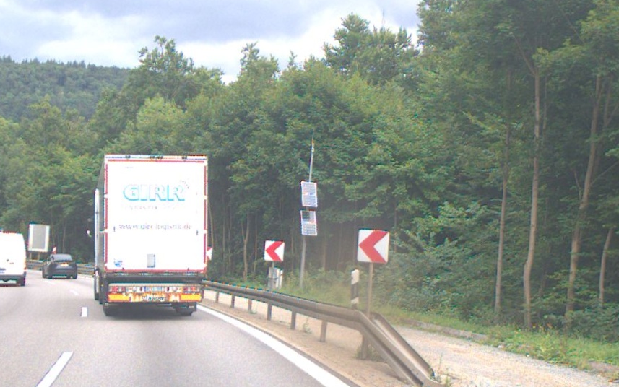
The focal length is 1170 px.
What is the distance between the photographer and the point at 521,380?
1847 cm

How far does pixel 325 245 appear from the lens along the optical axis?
236ft

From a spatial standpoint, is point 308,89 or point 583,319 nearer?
point 583,319

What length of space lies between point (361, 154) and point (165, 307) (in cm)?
4000

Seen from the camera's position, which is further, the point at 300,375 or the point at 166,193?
the point at 166,193

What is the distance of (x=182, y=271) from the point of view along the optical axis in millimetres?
27913

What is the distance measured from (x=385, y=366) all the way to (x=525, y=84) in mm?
25299

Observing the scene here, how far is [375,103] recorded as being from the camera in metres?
71.0

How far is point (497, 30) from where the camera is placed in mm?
36905

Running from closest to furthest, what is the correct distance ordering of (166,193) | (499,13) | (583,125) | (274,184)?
1. (166,193)
2. (499,13)
3. (583,125)
4. (274,184)

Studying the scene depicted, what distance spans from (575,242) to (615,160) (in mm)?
4187

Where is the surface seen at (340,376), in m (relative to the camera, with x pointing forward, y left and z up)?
(15.64, -0.42, -2.34)

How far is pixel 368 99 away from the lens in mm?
71306

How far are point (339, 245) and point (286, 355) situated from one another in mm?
54477

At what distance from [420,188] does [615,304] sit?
35.0 metres

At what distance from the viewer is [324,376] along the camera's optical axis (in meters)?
15.7

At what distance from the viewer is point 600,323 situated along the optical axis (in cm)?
3261

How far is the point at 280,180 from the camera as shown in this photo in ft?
229

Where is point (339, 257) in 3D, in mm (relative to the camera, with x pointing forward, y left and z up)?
(73308, -1868, -3820)

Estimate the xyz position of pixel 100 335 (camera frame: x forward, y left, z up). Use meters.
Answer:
(23.25, 4.22, -2.72)

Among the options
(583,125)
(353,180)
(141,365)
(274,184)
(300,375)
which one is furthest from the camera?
(274,184)

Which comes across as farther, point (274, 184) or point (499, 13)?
point (274, 184)

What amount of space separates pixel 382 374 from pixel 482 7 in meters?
22.1
